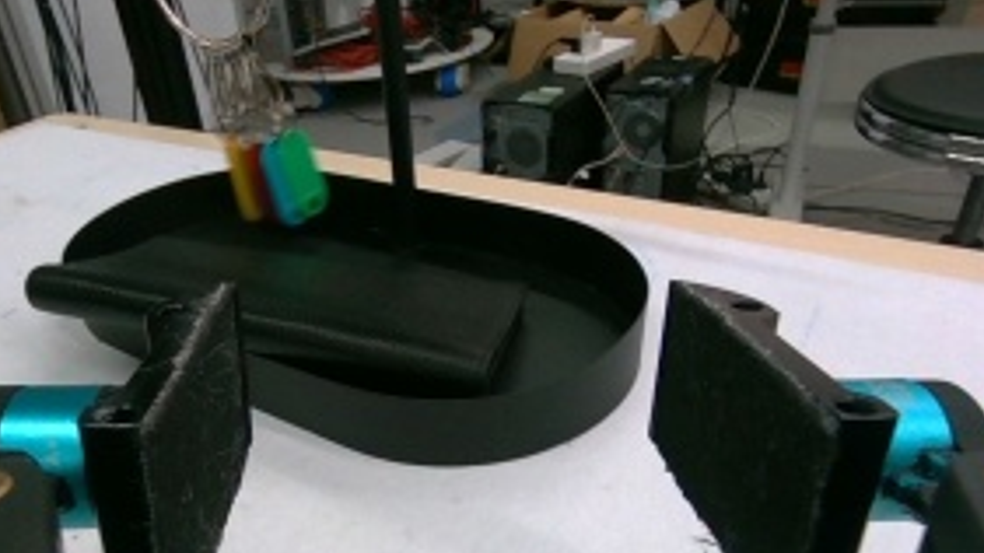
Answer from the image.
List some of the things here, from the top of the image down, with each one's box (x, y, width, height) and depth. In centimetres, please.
1. white power strip: [553, 38, 81, 39], 168.6 cm
2. black oval tray: [63, 172, 585, 294], 31.3 cm

